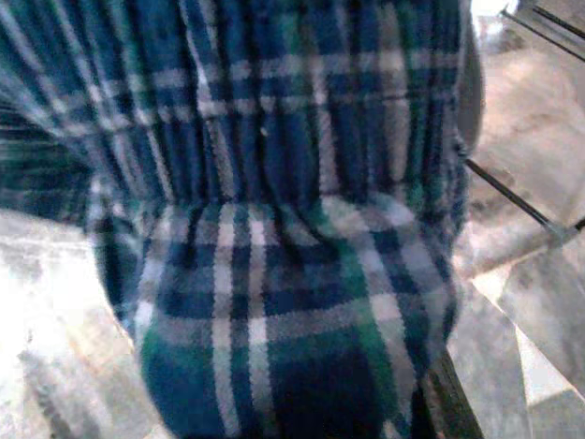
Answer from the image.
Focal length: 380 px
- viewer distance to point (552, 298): 0.810 meters
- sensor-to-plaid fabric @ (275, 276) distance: 0.064 meters
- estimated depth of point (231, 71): 0.061 meters
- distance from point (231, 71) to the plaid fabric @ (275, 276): 0.034 meters
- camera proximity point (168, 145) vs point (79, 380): Point (168, 145)
